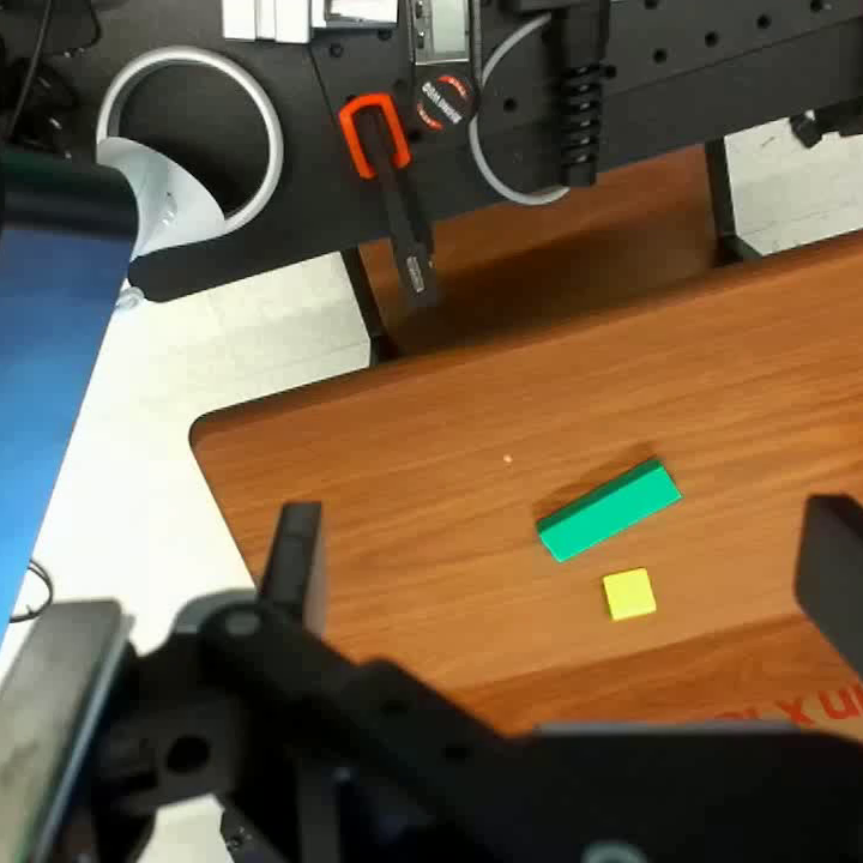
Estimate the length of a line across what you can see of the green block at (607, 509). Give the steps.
True size ≈ 9.0 cm
Edge pixels: (545, 543), (669, 477)
Size in the image = sqrt((669 - 545)^2 + (543 - 477)^2) = 140 px
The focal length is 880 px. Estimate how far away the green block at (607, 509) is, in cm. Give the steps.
Depth = focal length * true size / size in the image = 880 * 9.0 / 140 = 56.6 cm
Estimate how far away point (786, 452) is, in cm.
55.5
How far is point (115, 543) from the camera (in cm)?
150.5
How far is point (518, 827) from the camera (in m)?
0.073
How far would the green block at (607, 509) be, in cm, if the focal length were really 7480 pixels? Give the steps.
Depth = focal length * true size / size in the image = 7480 * 9.0 / 140 = 480.9 cm
